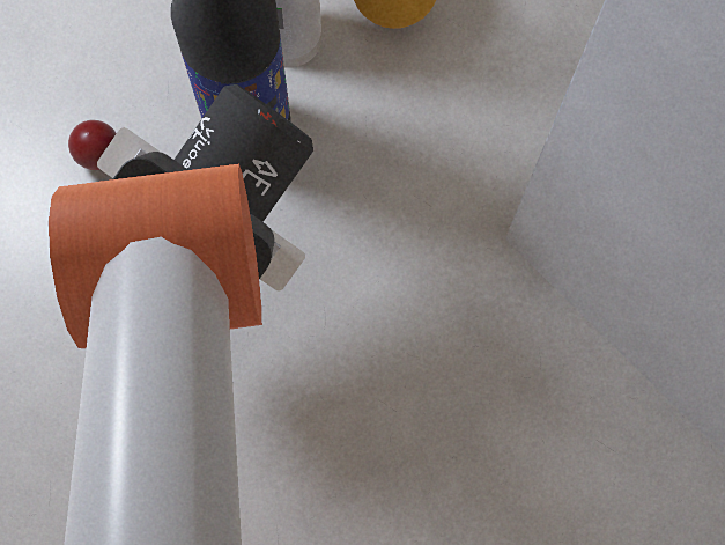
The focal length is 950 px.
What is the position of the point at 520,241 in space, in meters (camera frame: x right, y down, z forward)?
(0.135, -0.027, 0.811)

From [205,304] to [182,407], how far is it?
0.205ft

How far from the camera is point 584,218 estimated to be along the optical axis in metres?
0.69

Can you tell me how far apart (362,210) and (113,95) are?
0.25m

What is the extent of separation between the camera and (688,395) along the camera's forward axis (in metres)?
0.75

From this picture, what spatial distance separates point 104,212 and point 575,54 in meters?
0.61

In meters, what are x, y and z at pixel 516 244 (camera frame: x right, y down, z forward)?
(0.133, -0.024, 0.824)

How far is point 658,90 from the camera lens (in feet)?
1.71

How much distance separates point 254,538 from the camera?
751 mm

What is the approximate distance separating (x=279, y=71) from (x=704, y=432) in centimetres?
45.0

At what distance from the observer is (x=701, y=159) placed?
20.95 inches

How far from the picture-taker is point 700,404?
74.7 cm

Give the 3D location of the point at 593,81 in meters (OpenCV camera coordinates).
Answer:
(0.137, -0.113, 0.565)

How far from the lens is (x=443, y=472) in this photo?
0.77 m

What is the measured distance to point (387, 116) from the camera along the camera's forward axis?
874 mm

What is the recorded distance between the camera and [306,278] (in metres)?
0.82

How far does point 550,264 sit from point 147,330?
496 mm
